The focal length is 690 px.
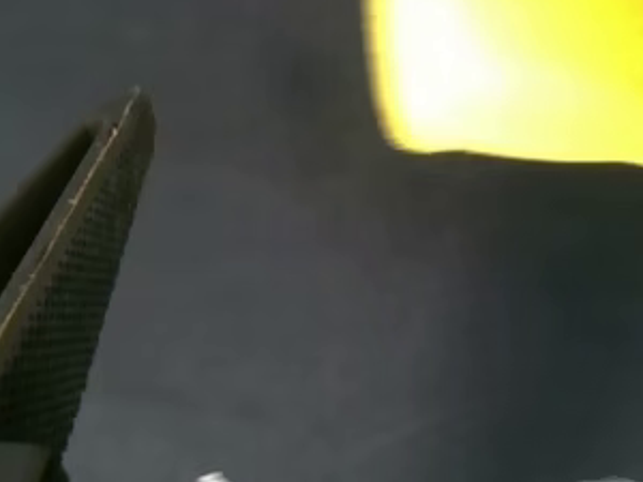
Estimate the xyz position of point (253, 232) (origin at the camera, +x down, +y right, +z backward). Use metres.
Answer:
(-0.003, -0.020, -0.215)

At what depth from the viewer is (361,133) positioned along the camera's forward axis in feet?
0.639

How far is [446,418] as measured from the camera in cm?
25.0

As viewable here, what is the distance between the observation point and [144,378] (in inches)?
10.07

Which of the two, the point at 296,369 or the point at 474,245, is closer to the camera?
the point at 474,245

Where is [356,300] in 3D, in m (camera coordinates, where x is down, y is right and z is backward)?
(0.019, 0.012, -0.226)

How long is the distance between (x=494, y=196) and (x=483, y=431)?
96mm

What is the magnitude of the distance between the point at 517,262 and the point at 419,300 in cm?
3.4

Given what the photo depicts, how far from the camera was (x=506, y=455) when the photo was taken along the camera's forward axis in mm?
258

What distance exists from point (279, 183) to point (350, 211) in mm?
23

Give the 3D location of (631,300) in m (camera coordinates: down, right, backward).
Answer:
(0.019, 0.098, -0.215)

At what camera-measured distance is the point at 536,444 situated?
0.252 m

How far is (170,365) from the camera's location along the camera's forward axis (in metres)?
0.251

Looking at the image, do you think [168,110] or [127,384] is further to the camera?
[127,384]

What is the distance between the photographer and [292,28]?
0.590 ft

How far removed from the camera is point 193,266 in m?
0.225

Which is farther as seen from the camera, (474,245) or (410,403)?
(410,403)

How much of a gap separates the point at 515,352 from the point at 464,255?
0.139 feet

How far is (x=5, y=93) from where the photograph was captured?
19.9cm

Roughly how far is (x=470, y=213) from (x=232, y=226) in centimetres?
7.2

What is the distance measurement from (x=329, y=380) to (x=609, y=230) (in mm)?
106
